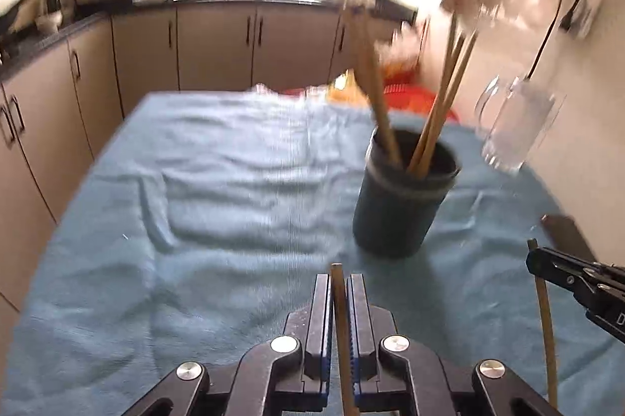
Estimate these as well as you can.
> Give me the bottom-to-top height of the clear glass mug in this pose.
14.4 centimeters
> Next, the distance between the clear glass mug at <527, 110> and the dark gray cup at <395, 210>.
34.1 centimeters
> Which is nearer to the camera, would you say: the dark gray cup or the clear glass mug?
the dark gray cup
